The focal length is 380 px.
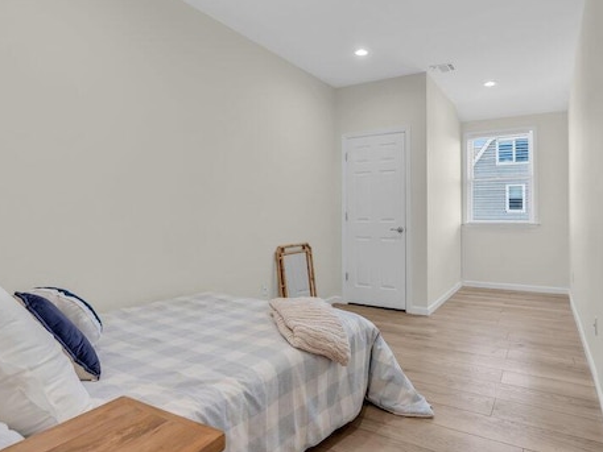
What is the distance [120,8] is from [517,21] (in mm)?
2949

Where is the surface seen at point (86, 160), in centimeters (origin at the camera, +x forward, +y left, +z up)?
(237, 126, 40)

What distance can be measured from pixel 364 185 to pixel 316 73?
1416 millimetres

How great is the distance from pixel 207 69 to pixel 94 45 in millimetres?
863

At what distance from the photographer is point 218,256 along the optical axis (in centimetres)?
321

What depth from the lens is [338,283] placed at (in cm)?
469

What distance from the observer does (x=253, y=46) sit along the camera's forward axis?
3.50 meters

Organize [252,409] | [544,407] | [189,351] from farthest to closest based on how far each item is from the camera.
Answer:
1. [544,407]
2. [189,351]
3. [252,409]

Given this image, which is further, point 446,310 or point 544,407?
point 446,310

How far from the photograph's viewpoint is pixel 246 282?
348 cm

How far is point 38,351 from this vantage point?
1.15 m

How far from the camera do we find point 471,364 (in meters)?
2.76

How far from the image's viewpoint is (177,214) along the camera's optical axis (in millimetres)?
2879

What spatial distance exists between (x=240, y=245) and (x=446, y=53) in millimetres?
2685

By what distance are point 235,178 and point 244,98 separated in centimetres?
74

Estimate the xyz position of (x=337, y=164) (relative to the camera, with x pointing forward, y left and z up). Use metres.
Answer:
(4.67, -0.47, 0.78)

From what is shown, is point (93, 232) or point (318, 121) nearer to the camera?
point (93, 232)

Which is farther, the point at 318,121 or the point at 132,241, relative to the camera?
the point at 318,121

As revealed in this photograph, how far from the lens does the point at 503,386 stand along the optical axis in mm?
2385

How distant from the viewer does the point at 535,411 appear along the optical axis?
2077mm

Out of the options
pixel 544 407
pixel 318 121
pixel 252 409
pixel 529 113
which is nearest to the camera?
pixel 252 409

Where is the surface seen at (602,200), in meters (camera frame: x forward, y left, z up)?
(1.92, -1.68, 0.14)

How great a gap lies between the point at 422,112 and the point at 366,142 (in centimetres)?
76
